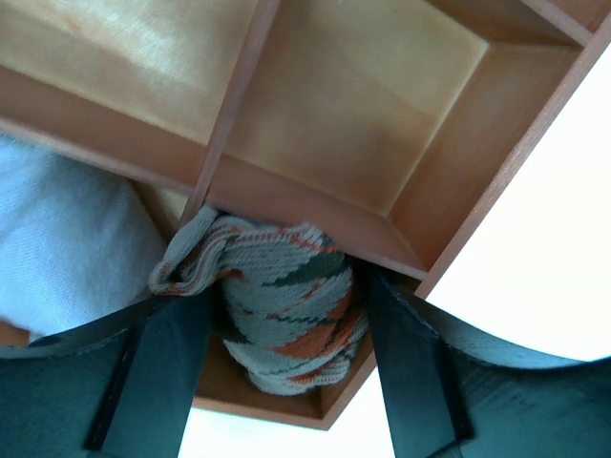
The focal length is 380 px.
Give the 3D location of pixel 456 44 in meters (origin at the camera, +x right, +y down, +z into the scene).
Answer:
(0.058, -0.071, 0.141)

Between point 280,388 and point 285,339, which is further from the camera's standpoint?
point 280,388

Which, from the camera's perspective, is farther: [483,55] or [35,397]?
[483,55]

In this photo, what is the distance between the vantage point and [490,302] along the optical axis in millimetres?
209

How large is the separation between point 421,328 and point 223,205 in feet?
0.213

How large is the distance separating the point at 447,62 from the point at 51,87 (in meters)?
0.144

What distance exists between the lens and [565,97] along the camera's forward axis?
0.110 m

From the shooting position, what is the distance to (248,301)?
0.125 m

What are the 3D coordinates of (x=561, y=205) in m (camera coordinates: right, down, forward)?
(0.128, -0.013, 0.183)

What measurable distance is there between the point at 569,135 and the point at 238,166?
0.147 metres

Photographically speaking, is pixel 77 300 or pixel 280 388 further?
pixel 280 388

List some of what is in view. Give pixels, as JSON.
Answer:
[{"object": "orange tray", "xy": [315, 224]}]

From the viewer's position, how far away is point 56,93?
0.123 m

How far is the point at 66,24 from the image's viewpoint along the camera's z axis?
0.121 m

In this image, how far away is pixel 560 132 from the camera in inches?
6.47

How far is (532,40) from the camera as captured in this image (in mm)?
118

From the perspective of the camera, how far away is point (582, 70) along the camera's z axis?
0.349ft

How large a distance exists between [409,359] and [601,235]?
172 mm
